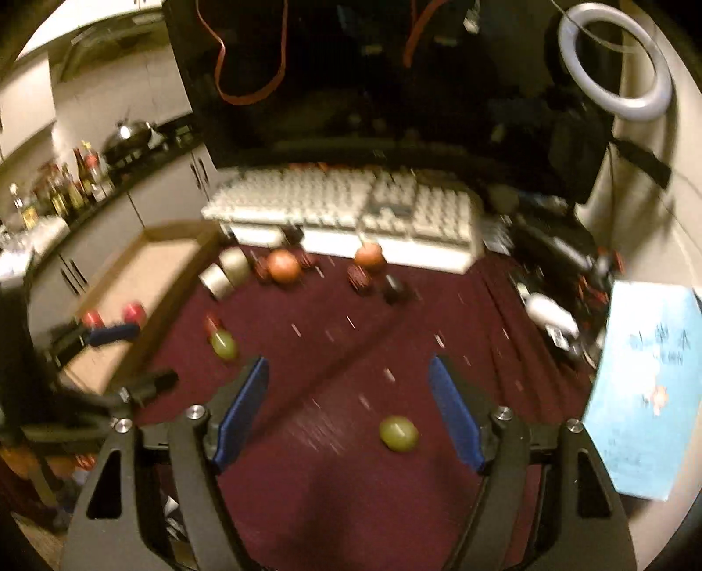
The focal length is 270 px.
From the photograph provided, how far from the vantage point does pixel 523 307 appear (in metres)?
0.232

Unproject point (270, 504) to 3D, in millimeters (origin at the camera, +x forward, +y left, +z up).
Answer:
(141, 54, -151)

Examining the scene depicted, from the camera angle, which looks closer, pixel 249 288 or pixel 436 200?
pixel 249 288

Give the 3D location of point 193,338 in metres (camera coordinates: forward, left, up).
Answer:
(0.254, 0.166, -0.052)

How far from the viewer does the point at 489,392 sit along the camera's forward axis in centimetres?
18.6

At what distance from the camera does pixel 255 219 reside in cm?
37.2

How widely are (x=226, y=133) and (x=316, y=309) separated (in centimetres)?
40.5

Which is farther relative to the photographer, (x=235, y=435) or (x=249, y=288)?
(x=249, y=288)

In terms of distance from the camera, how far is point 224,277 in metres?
0.287

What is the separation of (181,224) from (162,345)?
218 millimetres

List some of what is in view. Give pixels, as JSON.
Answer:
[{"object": "blue booklet", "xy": [645, 391]}]

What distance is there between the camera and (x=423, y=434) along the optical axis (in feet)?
0.564

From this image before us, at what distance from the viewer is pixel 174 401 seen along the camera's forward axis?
202 millimetres

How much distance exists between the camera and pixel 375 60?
26.0cm

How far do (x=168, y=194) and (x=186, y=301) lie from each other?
39.21 inches

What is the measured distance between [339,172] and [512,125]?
0.899 feet

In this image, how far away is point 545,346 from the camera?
0.195 m

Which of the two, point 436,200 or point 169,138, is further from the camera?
point 169,138
